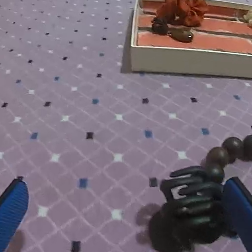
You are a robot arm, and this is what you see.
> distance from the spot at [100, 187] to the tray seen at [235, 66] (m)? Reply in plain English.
~0.215 m
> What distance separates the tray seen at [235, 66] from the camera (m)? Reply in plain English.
The depth is 0.275 m.
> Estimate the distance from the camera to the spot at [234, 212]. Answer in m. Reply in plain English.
0.099 m or so.
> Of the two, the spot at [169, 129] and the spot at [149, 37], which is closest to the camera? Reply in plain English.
Going with the spot at [169, 129].
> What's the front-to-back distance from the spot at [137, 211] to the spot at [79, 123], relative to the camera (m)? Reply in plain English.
by 0.068 m
